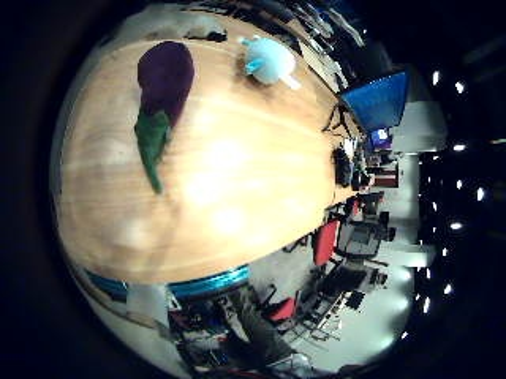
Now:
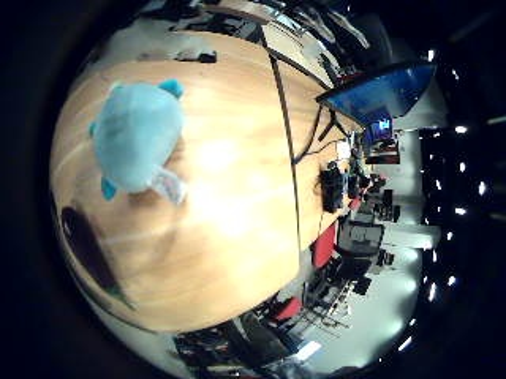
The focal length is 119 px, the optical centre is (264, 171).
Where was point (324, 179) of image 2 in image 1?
[338, 154]
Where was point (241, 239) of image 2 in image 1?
[296, 149]
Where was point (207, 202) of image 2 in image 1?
[284, 115]
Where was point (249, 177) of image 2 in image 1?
[302, 116]
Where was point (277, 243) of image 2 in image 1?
[313, 172]
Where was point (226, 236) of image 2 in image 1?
[290, 141]
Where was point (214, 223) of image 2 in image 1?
[285, 128]
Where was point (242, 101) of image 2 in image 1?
[299, 81]
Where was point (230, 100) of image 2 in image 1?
[294, 78]
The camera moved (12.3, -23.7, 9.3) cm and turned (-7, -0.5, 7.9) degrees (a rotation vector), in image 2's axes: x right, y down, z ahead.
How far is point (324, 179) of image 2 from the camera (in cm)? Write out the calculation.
Match in image 1: (338, 154)
Lens distortion: too large to triangulate
Depth ≈ 44.3 cm
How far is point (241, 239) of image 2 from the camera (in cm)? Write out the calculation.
Match in image 1: (296, 149)
Lens distortion: too large to triangulate
Depth ≈ 20.8 cm
